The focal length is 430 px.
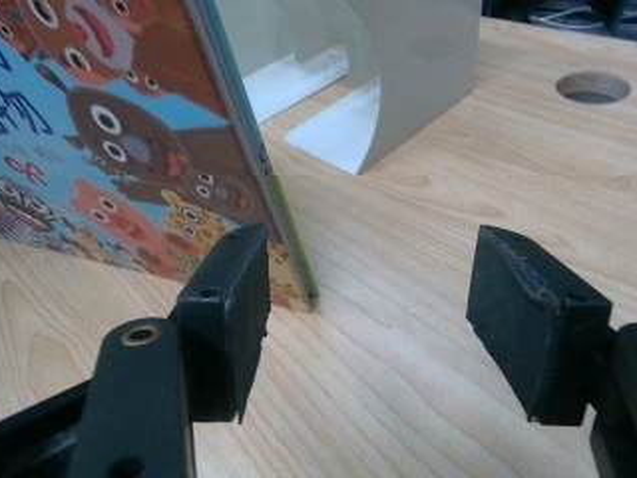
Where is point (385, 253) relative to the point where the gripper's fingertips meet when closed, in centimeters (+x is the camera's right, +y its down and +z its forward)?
(2.6, 0.2, 12.9)

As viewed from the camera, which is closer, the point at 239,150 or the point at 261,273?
the point at 261,273

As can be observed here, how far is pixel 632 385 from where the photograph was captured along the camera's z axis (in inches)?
2.35

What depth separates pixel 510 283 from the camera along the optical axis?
0.279 ft

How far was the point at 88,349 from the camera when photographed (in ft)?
0.76

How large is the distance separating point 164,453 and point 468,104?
0.34 metres

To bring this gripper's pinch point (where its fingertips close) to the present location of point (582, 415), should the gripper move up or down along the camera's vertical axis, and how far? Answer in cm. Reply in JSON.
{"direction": "down", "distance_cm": 2.5}

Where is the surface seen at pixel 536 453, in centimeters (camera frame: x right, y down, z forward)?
(8.3, 8.1, 16.1)

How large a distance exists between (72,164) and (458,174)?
0.22 metres

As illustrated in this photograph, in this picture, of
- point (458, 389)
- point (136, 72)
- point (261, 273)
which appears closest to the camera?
point (261, 273)

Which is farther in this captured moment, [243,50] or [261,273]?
[243,50]

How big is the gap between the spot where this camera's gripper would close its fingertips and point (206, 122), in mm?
77

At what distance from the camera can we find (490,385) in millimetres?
181

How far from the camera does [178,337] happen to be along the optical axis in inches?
2.67

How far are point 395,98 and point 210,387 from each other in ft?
0.80

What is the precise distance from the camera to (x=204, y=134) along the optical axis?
154 mm

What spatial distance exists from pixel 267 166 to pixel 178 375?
112 millimetres

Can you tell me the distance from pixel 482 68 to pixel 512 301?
339 millimetres

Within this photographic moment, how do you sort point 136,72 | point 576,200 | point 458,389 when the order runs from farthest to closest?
point 576,200 → point 458,389 → point 136,72

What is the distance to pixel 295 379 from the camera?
20.0cm

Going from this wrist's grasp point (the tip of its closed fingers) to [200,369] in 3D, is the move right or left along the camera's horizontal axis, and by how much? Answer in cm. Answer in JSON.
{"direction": "left", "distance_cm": 3.2}

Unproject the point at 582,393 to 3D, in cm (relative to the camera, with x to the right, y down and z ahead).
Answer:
(4.5, 2.6, 7.3)

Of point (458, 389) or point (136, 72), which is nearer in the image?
point (136, 72)

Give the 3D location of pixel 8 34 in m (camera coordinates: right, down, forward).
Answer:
(-0.108, -0.071, 0.152)

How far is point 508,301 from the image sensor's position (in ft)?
0.28

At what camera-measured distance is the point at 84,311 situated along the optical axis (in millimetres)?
251

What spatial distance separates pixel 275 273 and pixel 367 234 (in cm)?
7.2
